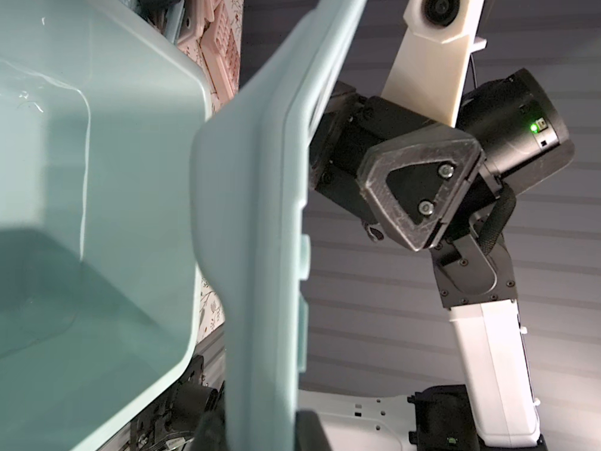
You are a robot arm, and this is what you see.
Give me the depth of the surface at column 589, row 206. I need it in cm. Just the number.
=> 75.4
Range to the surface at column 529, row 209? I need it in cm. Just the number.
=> 77.0
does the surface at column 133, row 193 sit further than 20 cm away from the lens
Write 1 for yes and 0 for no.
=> 1
